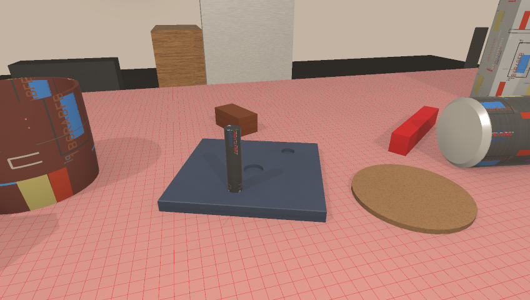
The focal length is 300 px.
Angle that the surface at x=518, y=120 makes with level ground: 52°
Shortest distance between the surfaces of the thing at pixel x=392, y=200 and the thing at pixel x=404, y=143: 3 centimeters
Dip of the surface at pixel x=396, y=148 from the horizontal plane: 90°
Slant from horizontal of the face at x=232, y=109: 0°
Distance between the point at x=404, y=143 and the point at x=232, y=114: 19 centimeters
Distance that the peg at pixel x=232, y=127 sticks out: 5 centimeters
